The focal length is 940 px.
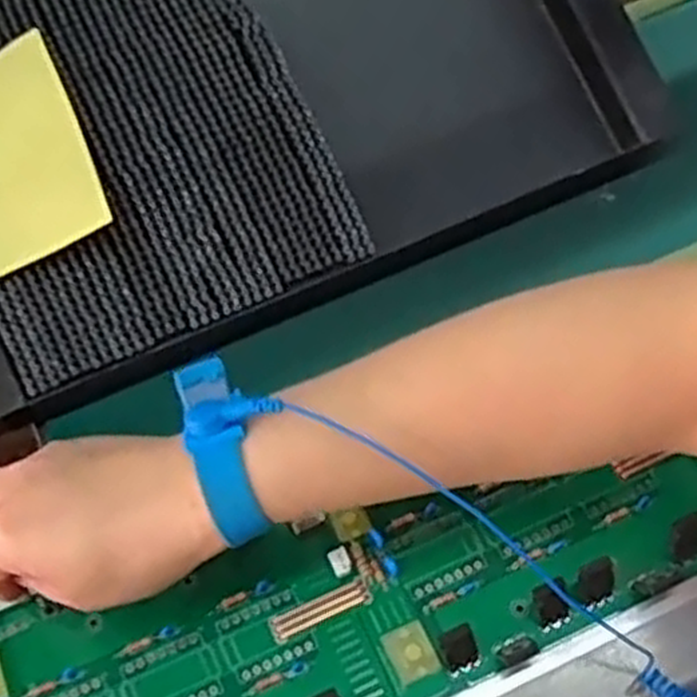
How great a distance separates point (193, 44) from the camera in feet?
1.646

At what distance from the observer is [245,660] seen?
1.352 ft

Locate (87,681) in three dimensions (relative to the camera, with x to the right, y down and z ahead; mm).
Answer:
(-117, 150, 413)

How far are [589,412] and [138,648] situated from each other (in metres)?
0.229

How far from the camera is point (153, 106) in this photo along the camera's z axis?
19.45 inches

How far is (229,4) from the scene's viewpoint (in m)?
0.508

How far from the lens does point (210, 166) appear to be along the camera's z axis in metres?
0.488

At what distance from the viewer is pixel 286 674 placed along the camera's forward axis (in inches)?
16.02

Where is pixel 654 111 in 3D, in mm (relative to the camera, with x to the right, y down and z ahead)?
(161, -121, 504)

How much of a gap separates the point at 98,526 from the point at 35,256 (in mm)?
158

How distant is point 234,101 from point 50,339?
14.8cm

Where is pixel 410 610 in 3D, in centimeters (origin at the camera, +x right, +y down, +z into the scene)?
(2.8, 12.0, 41.6)

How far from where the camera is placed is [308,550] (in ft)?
1.416

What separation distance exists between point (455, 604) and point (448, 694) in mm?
42

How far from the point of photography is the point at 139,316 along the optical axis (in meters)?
0.463

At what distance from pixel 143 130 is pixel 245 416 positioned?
199mm

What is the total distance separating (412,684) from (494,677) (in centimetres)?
3.7

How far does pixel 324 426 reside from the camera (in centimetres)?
34.2
